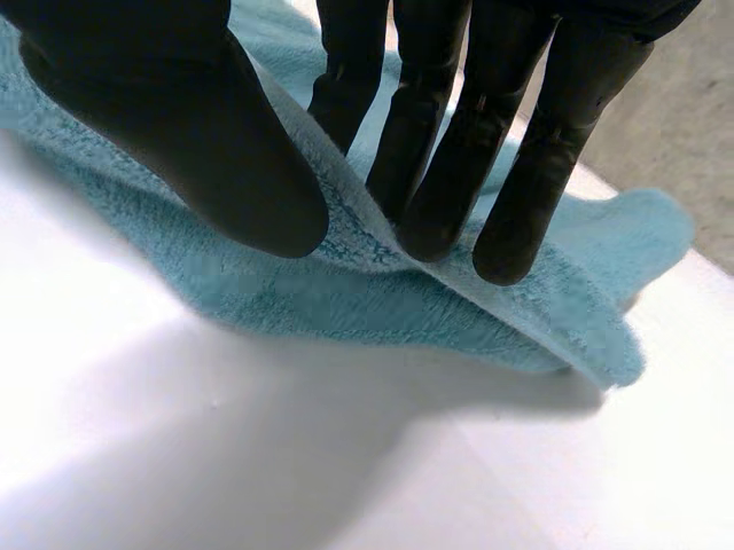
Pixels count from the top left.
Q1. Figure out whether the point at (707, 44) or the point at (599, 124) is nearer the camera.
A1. point at (707, 44)

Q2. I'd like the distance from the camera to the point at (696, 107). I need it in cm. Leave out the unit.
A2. 53.3

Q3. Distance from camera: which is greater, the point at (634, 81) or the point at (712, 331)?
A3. point at (634, 81)

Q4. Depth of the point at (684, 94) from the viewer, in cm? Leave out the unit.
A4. 53.9

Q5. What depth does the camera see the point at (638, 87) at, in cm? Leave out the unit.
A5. 56.9

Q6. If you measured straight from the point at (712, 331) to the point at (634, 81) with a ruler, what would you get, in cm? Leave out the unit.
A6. 32.7

